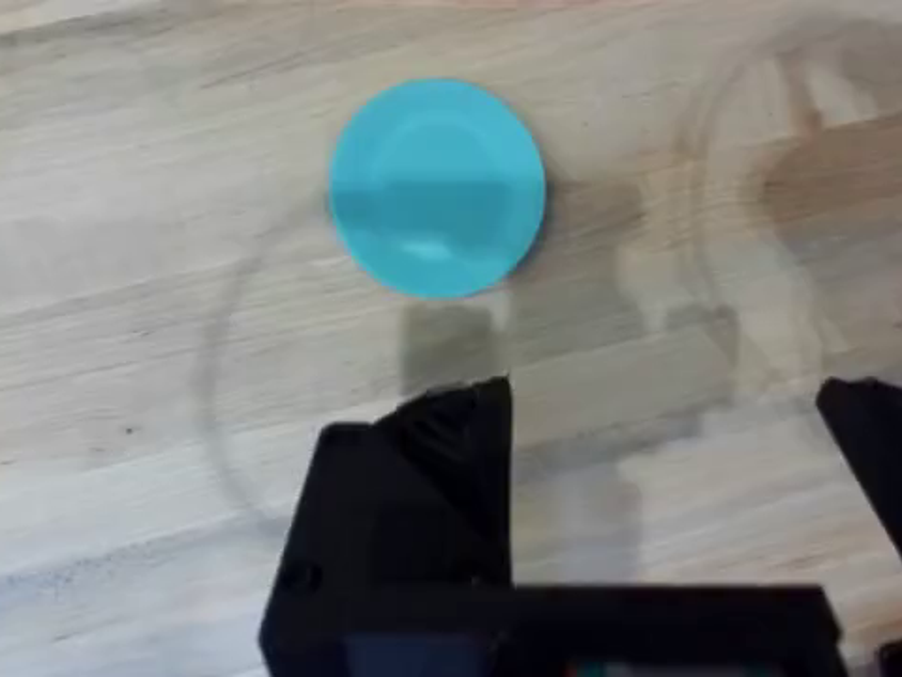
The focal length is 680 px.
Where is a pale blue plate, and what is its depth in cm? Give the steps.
Pixel: (435, 172)
Edge pixels: (436, 79), (436, 296)
Size in the image = 296 - 79 = 217 px
Actual size ≈ 11.4 cm
Distance from the camera = focal length · actual size / size in the image = 680 · 11.4 / 217 = 35.7 cm
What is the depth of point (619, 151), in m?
0.380
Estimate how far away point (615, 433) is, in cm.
40.0
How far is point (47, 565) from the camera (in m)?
0.383
